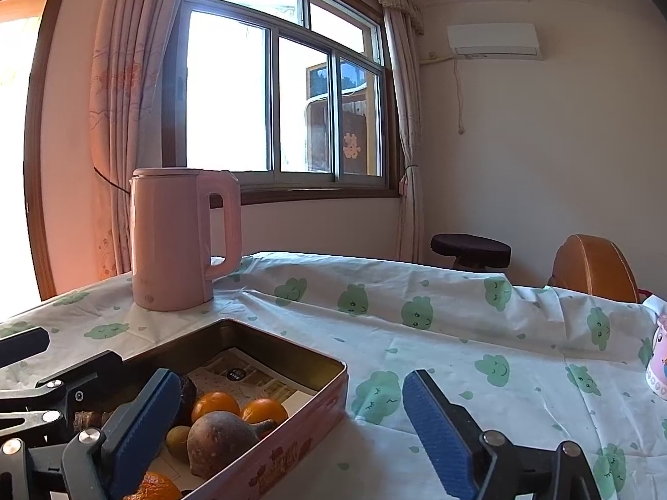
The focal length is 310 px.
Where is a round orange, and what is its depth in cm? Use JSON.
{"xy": [257, 411], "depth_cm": 20.5}
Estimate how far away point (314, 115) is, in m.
1.67
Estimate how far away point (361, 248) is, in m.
2.07
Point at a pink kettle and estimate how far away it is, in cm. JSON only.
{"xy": [170, 225], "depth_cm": 42.0}
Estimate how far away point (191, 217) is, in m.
0.43
